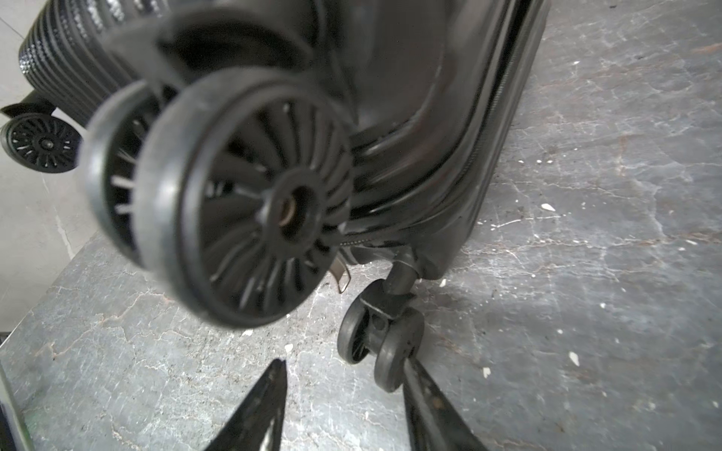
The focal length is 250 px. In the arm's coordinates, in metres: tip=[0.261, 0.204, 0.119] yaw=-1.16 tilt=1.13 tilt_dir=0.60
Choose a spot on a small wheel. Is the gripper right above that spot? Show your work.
Small wheel: pixel (384, 343)
Spot straight below the gripper: (390, 387)
Gap right in the image ≈ 0.001 m
Gap up in the image ≈ 0.020 m
Image right, in the arm's axes = (cos(yaw), sin(yaw)) = (cos(-1.16), sin(-1.16)) = (0.399, -0.917)
Image up, in the arm's axes = (-sin(yaw), cos(yaw)) = (0.917, 0.399)
Move = gap right × image right + gap up × image up = 0.001 × (0.399, -0.917) + 0.020 × (0.917, 0.399) = (0.019, 0.007) m
Target = tip + move = (0.261, 0.204) + (0.019, 0.007) = (0.280, 0.211) m
Distance to move = √(0.019² + 0.007²) = 0.02025 m
Lined up (within 0.02 m)? 0.02025 ≥ 0.02, so no
